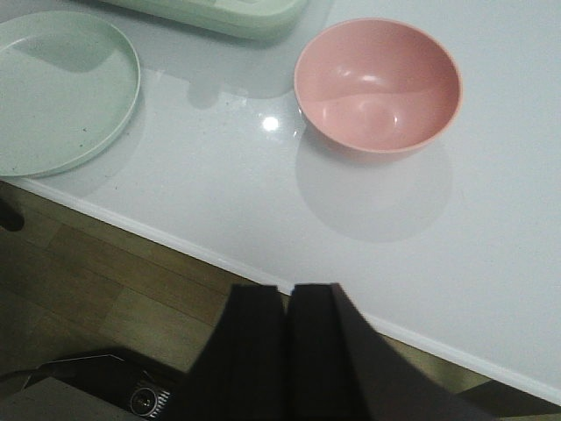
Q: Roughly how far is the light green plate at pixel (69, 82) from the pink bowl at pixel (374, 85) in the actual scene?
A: Straight line: 29 cm.
